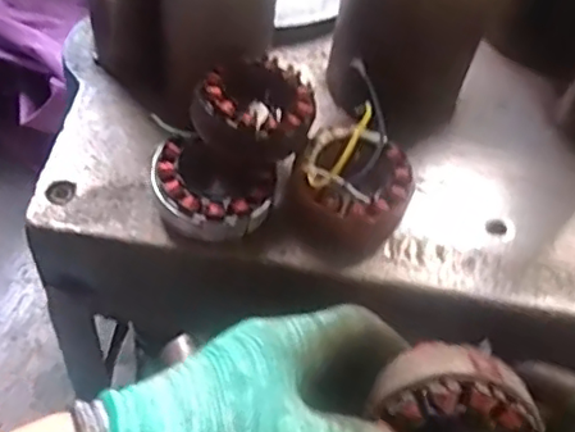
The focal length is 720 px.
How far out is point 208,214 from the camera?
48.3cm

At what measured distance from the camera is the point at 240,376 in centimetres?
31.8

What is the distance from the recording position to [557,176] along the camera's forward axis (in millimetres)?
581

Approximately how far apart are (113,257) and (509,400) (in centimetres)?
34.5

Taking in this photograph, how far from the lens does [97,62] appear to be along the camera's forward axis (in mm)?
596

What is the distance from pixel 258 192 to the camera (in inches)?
19.53

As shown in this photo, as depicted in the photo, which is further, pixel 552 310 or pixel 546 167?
pixel 546 167

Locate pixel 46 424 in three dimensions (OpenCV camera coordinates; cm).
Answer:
(-10.5, 9.0, 31.7)

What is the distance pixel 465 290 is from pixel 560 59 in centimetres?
24.2

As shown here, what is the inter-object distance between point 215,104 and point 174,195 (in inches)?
2.66

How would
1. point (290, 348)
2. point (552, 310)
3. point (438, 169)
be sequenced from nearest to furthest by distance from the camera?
1. point (290, 348)
2. point (552, 310)
3. point (438, 169)

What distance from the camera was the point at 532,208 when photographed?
56.0cm

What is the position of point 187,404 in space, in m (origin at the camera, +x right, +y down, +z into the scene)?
(-0.043, 0.080, 0.312)

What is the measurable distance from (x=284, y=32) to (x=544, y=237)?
0.915ft

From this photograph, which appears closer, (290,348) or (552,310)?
(290,348)

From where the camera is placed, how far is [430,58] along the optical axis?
0.509m

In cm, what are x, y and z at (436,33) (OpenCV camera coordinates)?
(10.1, -12.4, 48.6)

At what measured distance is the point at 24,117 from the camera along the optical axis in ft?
2.982

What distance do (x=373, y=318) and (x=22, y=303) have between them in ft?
2.301

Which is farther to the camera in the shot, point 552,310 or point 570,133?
point 570,133

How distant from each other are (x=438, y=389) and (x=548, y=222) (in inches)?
10.59

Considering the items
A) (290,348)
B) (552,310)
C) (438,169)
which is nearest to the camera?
(290,348)

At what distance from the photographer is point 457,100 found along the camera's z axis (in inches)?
23.98
